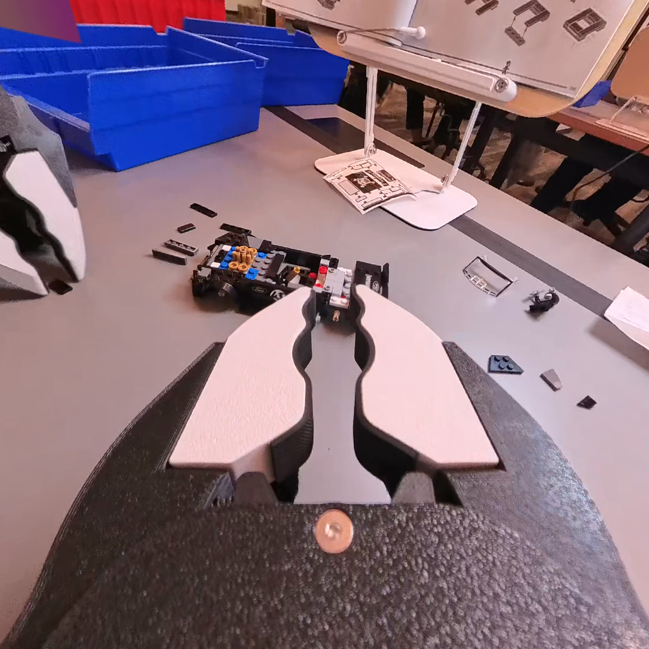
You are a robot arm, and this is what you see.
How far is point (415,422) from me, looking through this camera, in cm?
~7.2 centimeters
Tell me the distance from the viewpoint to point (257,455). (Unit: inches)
~2.6 inches
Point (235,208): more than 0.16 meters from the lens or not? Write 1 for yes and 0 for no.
1
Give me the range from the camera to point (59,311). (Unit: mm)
~242 millimeters
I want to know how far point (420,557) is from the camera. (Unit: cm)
~4.8 centimeters
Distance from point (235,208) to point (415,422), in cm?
~35.9 centimeters
